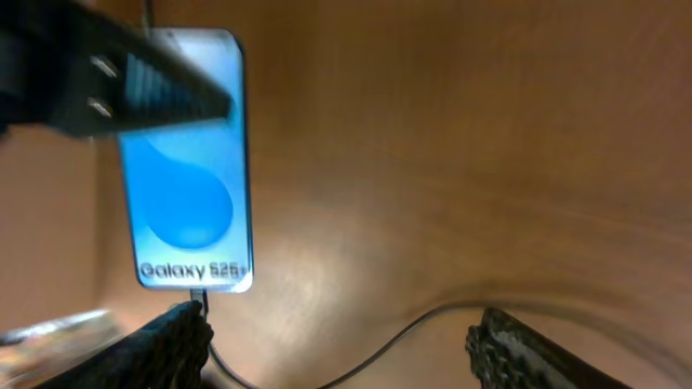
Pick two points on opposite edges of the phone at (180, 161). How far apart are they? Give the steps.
Actual span ~ 7.2 cm
Opposite edges: (122, 164), (246, 158)
Span in the image = sqrt((246 - 122)**2 + (164 - 158)**2) = 124 px
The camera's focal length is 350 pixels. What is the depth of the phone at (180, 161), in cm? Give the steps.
Distance = focal length * actual span / span in the image = 350 * 7.2 / 124 = 20.3 cm
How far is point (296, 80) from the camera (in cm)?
36.6
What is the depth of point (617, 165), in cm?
19.9
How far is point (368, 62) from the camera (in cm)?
30.6
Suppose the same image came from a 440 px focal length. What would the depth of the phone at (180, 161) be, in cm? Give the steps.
Distance = focal length * actual span / span in the image = 440 * 7.2 / 124 = 25.5 cm
